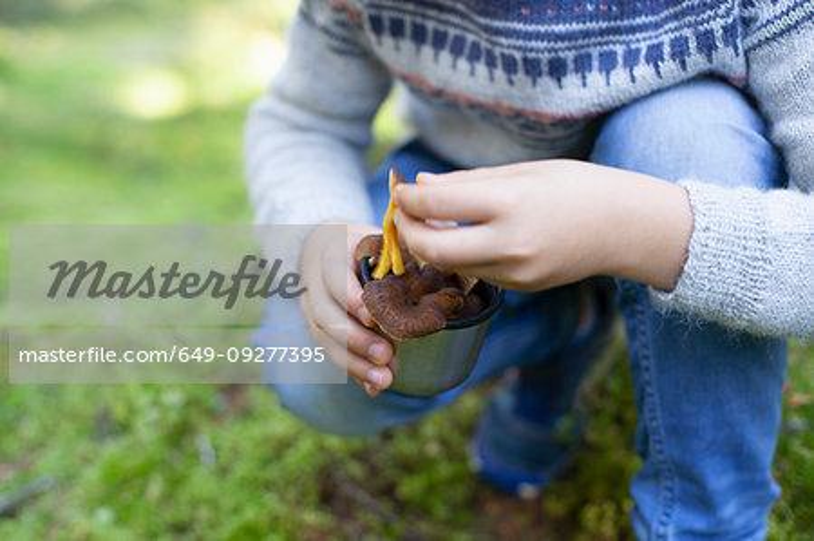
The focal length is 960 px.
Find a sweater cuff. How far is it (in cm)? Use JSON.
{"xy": [722, 256], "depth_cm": 52.5}
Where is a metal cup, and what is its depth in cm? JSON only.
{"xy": [442, 348], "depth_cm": 54.9}
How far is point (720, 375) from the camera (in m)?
0.58
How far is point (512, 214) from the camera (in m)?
0.50
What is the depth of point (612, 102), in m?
0.60
